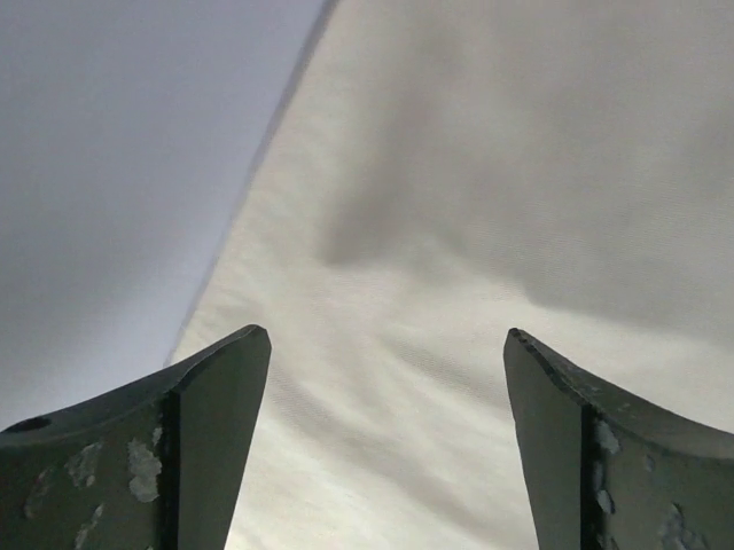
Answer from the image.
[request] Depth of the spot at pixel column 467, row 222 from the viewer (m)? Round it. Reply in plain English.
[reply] The z-distance from the camera to the spot at pixel column 467, row 222 is 0.16 m.
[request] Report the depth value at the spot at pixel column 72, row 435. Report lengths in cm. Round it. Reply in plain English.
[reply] From where the picture was taken, the spot at pixel column 72, row 435 is about 7 cm away.
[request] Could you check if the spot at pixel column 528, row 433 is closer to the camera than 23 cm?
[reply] Yes
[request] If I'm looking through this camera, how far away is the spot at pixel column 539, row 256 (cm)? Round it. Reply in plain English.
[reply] Along the camera's viewing axis, the spot at pixel column 539, row 256 is 16 cm out.
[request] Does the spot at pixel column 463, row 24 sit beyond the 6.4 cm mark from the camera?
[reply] Yes
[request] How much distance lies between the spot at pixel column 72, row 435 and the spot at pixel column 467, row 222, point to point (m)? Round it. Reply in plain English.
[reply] A string stretched from the spot at pixel column 72, row 435 to the spot at pixel column 467, row 222 would measure 0.12 m.
